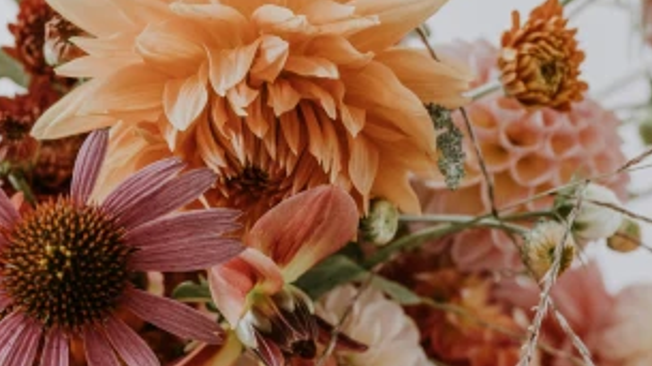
Operator: distance camera the orange pompon flower near x=259, y=54
Round it.
Robot: 77 centimetres
